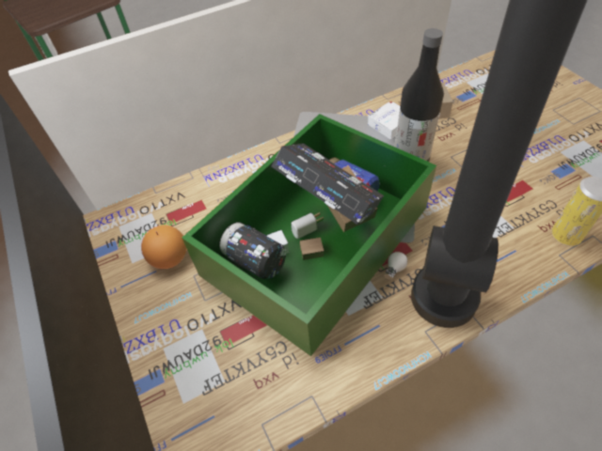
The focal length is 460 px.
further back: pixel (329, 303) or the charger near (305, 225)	the charger near (305, 225)
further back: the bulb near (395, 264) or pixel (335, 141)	pixel (335, 141)
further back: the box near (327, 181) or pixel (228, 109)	pixel (228, 109)
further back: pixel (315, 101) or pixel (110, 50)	pixel (315, 101)
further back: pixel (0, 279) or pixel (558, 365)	pixel (0, 279)
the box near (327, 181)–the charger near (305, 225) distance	14.9 cm
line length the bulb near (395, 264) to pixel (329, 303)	17.8 cm
